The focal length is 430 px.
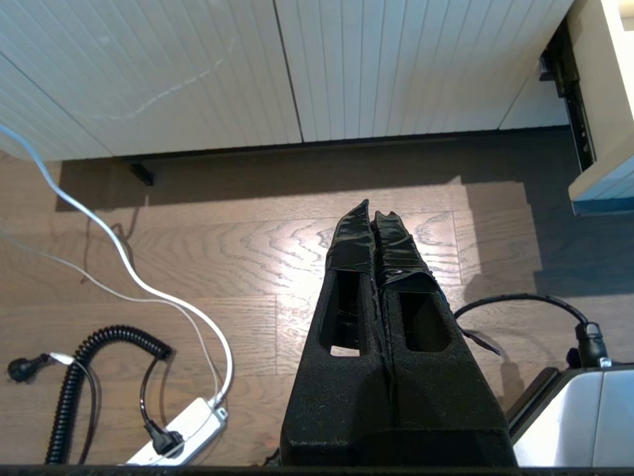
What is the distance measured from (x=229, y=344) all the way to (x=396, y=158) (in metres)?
0.448

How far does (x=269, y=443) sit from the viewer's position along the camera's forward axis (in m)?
0.676

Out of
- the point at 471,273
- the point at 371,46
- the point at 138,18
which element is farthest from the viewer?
the point at 471,273

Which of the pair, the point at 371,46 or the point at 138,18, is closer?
the point at 138,18

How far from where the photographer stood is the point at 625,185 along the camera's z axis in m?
0.428

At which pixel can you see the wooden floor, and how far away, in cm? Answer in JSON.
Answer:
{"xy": [234, 264], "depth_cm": 77.2}

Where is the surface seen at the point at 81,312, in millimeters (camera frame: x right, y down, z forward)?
(-417, 133, 772)

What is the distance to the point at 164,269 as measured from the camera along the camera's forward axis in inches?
30.65

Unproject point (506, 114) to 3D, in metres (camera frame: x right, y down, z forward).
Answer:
(0.280, -0.182, 0.632)

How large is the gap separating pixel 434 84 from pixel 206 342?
1.761 ft

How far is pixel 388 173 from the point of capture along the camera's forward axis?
0.800m

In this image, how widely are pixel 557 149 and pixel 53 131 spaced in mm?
839

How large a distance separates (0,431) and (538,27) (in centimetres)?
98.7

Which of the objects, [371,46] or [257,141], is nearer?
[371,46]

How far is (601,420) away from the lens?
0.430 metres

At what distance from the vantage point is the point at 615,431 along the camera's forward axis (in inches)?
16.79

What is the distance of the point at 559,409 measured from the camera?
1.447ft

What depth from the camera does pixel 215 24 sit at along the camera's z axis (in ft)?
1.493
